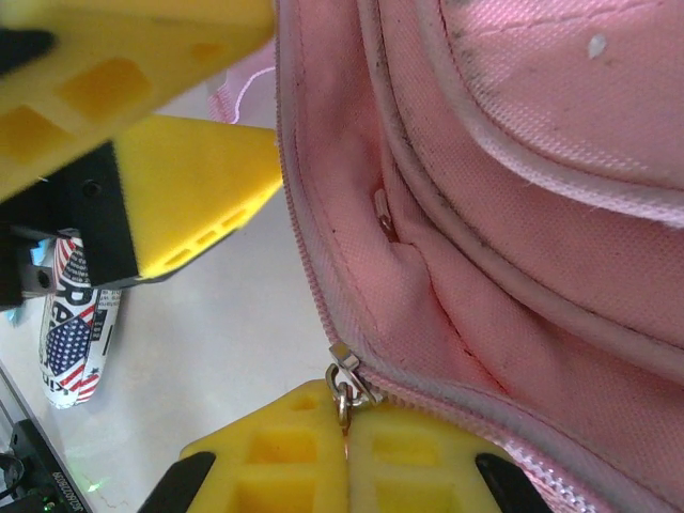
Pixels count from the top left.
Query: Camera-to-pixel (175, 457) range?
Result: 10.1 inches, roughly.
Query: Taking depth into account, what's the distance between pixel (263, 331) and pixel (175, 457)?
Result: roughly 4.5 inches
Query: Is it more than 7.6 inches from the camera to pixel (30, 309)?
Result: yes
Query: Distance, pixel (358, 421) to pixel (401, 484)?
Result: Somewhere around 0.6 inches.
Query: What's the camera's distance to pixel (401, 484)?
Result: The camera is 2.3 inches from pixel (401, 484).
Query: Could you estimate how far pixel (263, 331) is from the camera?
Result: It's about 8.5 inches away.
